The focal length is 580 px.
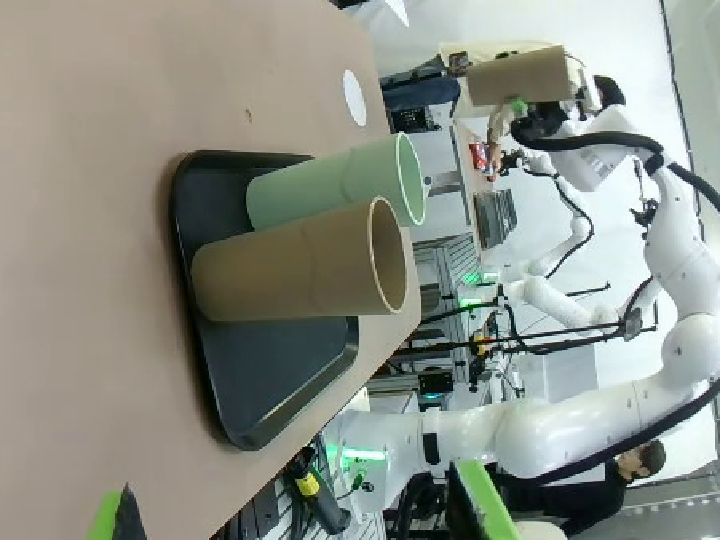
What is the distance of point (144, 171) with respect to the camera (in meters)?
0.412

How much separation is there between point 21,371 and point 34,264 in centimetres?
6.4

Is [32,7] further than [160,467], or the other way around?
[160,467]

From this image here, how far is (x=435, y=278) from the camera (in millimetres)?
2379

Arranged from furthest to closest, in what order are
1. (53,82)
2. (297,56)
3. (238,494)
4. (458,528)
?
(297,56) > (238,494) > (53,82) > (458,528)

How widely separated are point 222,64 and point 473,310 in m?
1.977

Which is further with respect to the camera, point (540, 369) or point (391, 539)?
point (540, 369)

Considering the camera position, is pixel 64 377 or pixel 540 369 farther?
pixel 540 369

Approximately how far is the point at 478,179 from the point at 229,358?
190.5 centimetres

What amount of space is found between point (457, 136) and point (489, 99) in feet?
4.231

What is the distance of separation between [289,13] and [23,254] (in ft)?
1.846

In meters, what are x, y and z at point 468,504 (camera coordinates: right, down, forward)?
(0.026, 0.053, 0.124)

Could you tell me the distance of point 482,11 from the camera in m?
2.489

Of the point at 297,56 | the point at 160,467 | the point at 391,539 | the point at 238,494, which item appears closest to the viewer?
the point at 160,467

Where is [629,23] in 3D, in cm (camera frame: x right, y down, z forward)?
(134.5, -119.3, 246.3)

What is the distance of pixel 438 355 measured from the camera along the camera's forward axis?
2423mm

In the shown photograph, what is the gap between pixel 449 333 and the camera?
2373mm

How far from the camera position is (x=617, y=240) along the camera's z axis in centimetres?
291.4

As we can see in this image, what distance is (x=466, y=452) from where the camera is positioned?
93.7 centimetres

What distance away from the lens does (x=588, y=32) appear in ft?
8.247

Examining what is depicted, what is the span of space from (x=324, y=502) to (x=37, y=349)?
2.122 ft

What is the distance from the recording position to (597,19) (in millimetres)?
2465

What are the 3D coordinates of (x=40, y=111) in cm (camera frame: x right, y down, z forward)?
(-19.7, -10.1, 31.5)
